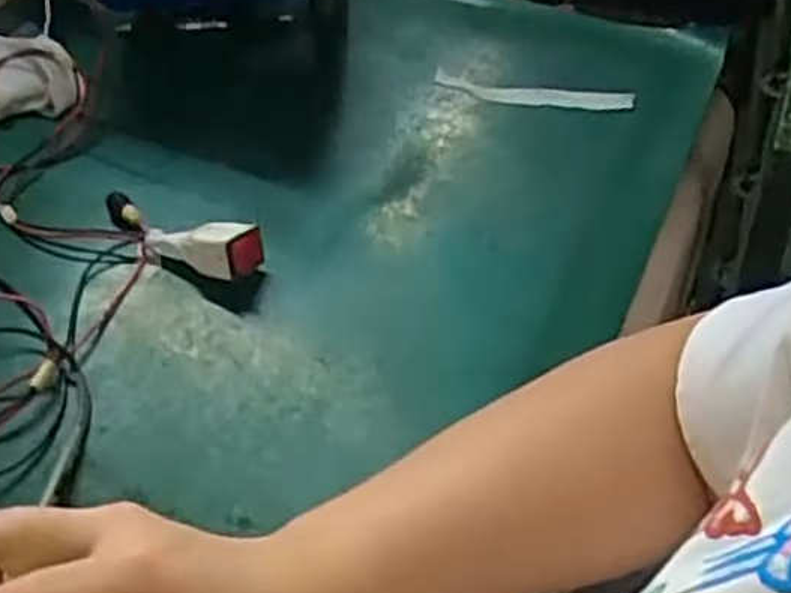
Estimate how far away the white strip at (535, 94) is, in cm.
67.7
